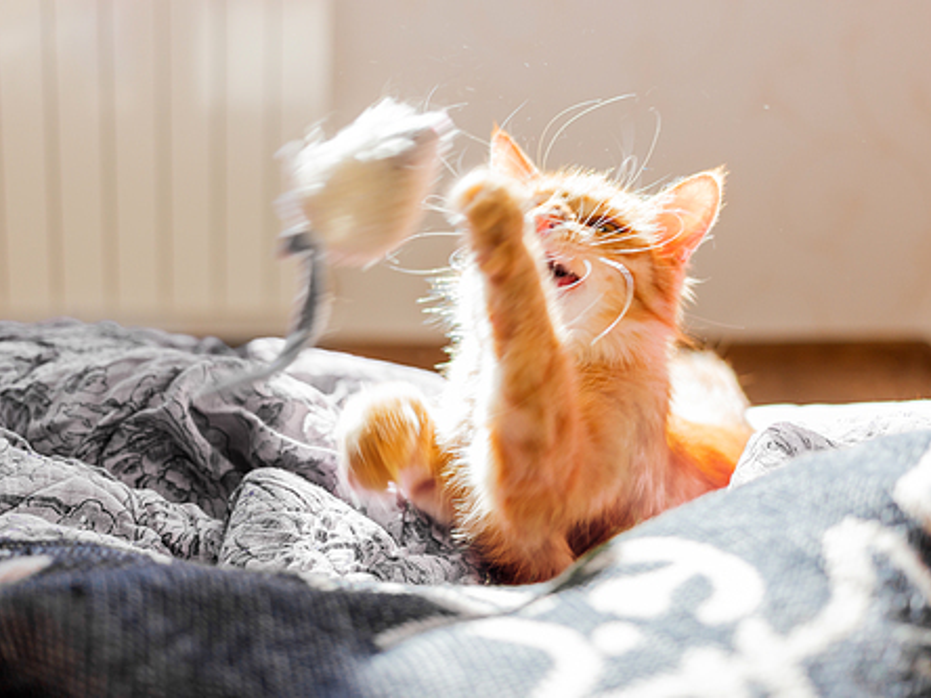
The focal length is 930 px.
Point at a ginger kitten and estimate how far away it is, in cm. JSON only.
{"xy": [554, 369], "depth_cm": 38.3}
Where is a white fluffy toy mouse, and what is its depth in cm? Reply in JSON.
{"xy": [353, 204], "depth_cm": 33.7}
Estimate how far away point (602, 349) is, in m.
0.42
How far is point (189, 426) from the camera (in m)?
0.53
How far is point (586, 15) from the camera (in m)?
0.51
